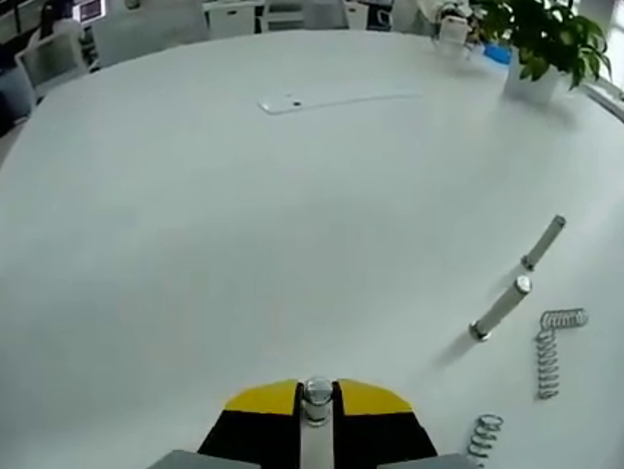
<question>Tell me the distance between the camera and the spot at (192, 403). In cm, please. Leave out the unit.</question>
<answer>14.8</answer>
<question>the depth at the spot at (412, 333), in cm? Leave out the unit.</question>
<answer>18.6</answer>
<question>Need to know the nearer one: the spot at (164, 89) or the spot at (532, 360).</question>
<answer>spot at (532, 360)</answer>
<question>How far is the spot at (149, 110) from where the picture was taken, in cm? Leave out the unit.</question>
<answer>40.7</answer>
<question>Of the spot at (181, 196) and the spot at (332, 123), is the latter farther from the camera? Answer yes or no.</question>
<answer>Yes.</answer>
